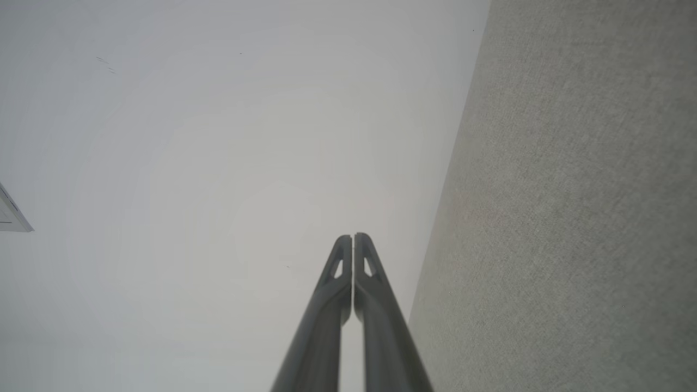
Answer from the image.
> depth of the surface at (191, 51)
41.4 cm.
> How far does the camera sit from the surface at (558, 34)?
18.1 cm.
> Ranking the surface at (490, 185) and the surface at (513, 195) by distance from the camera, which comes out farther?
The surface at (490, 185).
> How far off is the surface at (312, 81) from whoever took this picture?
45.1 cm.
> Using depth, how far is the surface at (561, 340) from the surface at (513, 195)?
10.8 cm.
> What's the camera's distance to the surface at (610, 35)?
14.1 cm.
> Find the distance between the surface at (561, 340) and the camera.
16.8 cm.
